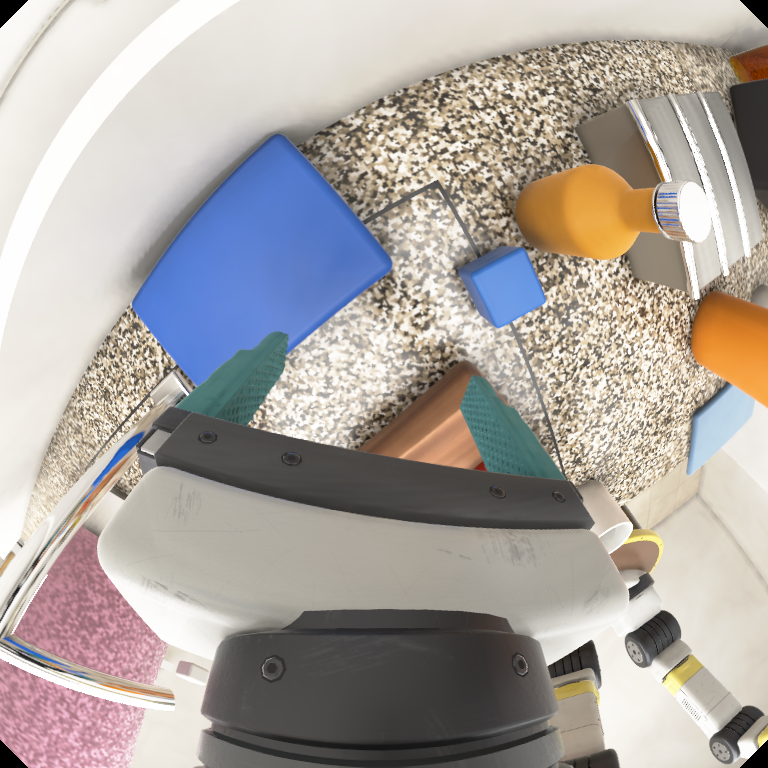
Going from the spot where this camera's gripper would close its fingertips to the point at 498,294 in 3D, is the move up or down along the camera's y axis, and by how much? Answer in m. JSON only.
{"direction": "up", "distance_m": 0.060}

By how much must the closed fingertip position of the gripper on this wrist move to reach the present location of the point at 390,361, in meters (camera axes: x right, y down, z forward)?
(0.010, -0.014, 0.111)

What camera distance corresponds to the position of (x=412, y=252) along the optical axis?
0.254 m

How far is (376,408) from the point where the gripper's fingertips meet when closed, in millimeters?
136

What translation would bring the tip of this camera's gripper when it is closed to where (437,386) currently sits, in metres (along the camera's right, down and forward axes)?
(0.053, 0.009, 0.106)

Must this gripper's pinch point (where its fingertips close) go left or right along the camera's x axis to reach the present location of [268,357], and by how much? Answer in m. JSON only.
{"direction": "left", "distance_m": 0.051}

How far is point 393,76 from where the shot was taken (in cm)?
16.1

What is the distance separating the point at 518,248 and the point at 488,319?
0.208ft

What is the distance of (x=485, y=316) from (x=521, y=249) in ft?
0.213

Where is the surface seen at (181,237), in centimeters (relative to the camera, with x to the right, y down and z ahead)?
(-15.8, -11.4, 19.3)

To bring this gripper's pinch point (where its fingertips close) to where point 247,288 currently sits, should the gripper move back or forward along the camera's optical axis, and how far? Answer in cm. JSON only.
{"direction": "forward", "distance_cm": 2.7}

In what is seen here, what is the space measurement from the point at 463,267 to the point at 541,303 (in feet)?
0.235

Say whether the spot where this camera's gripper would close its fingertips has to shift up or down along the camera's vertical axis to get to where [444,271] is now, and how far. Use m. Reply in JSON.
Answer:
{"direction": "up", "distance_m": 0.091}

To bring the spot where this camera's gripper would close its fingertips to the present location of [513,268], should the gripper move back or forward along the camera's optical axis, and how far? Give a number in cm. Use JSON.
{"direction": "forward", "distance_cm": 2.5}

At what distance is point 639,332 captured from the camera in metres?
0.278

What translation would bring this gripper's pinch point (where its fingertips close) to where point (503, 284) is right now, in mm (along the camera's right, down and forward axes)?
(93, -68, 31)

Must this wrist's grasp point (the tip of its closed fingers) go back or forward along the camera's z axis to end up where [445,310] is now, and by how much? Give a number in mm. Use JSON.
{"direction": "forward", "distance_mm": 90}

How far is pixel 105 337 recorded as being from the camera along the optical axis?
278mm

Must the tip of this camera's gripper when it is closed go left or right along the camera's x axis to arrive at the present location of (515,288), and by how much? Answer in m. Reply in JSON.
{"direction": "right", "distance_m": 0.103}

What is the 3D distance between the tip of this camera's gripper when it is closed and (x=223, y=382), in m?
0.097
